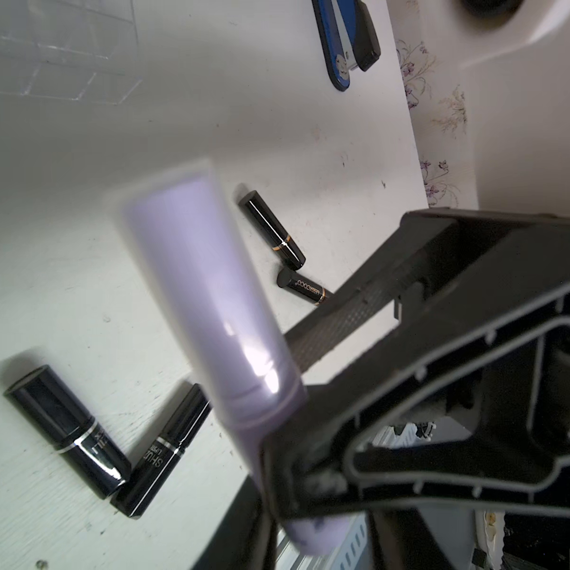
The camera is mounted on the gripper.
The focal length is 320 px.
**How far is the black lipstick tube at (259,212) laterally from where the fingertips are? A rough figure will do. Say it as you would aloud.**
Left two inches

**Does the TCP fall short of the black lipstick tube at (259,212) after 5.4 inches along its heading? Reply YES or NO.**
YES

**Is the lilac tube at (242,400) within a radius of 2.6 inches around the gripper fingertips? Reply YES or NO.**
YES

